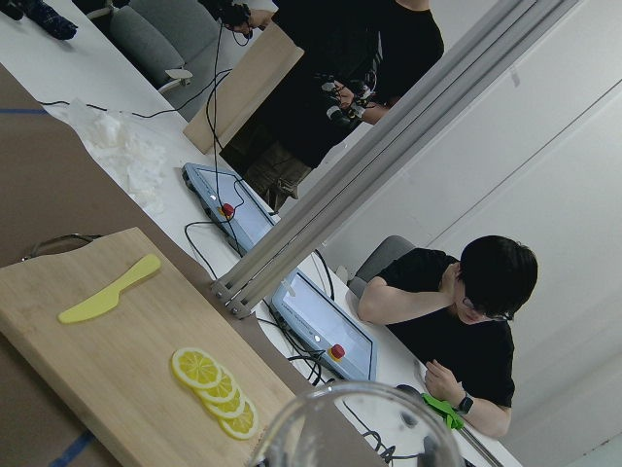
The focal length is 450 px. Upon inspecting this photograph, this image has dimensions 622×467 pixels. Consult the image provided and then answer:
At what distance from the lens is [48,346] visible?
1.300 feet

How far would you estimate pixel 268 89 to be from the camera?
49.27 inches

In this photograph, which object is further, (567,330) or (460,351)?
(567,330)

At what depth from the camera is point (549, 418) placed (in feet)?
7.280

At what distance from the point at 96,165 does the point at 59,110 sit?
1.047ft

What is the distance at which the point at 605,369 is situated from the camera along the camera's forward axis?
2.150m

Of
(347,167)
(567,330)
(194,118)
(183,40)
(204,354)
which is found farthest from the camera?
(567,330)

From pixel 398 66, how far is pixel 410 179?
99.6cm

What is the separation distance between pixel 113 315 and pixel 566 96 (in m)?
2.354

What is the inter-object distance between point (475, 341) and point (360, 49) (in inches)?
34.57

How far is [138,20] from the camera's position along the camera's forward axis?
2.211m

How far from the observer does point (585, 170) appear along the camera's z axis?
2.241 m

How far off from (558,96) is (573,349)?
51.72 inches

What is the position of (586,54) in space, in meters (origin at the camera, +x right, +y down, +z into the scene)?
(1.298, -0.837, 2.117)

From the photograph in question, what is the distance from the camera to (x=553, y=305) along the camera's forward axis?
2.437m

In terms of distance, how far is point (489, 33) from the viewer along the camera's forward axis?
502 mm

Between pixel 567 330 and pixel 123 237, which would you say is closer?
pixel 123 237

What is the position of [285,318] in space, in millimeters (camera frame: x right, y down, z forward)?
(-55, 177, 920)

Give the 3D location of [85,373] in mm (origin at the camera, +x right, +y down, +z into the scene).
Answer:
(-205, 127, 405)

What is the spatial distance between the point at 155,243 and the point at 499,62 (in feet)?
1.629

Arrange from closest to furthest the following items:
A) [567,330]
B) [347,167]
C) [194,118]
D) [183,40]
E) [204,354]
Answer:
[204,354]
[347,167]
[194,118]
[183,40]
[567,330]

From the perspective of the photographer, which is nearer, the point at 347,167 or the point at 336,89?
the point at 347,167

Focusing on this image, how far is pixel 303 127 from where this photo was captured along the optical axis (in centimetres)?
155.7
